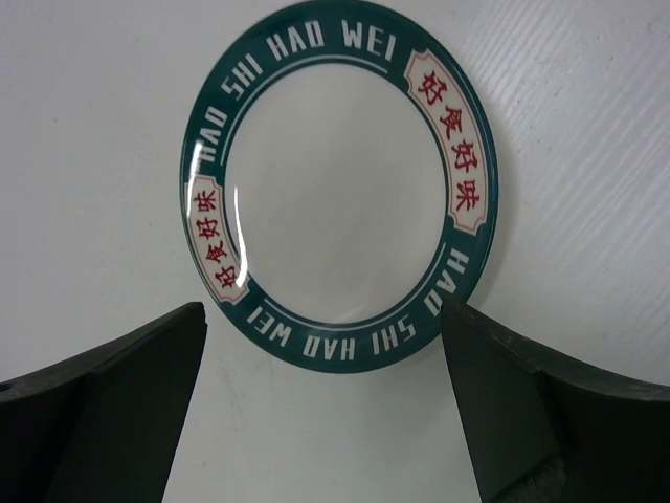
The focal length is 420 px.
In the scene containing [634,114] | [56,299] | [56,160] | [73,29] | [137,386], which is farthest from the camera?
[56,299]

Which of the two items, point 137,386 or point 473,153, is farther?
point 473,153

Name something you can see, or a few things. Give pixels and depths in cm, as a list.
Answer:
- plate [340, 183]: 23.3 cm

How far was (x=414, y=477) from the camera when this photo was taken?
244mm

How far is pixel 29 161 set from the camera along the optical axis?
401 mm

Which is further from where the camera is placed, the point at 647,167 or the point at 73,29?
the point at 73,29

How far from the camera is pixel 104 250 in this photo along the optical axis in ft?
1.187

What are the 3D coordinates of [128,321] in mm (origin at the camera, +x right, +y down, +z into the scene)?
(-182, 58, 359)

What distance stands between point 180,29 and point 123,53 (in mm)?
65

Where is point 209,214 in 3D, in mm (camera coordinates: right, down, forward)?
(-85, -27, 275)

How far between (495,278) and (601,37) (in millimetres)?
112

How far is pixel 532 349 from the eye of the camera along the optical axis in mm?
93

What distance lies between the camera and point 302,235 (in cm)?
25.1

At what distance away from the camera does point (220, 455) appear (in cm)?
32.7

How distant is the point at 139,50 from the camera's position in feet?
0.990

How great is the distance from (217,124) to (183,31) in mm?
77

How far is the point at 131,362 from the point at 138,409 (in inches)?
0.50

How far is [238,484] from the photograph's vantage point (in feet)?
1.056
